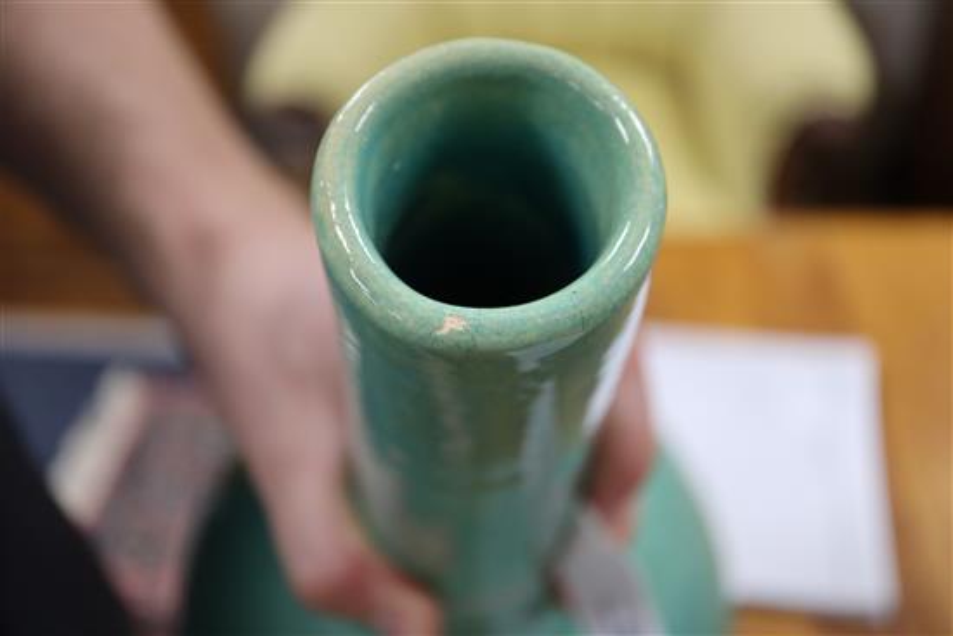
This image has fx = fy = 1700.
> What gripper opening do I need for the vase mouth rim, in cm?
8.0
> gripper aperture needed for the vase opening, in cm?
6.3
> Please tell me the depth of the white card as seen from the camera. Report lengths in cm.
83.4
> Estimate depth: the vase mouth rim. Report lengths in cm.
38.2
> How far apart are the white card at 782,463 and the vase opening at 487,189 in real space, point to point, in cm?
41.3
